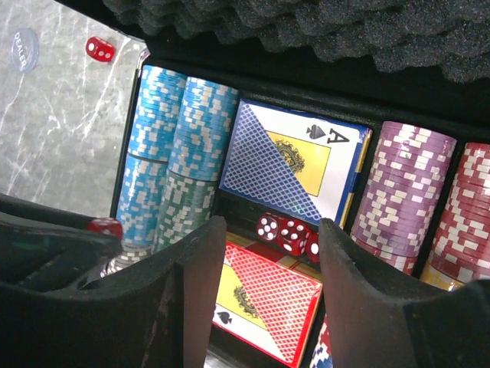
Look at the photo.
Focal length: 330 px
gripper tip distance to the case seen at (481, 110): 12 centimeters.
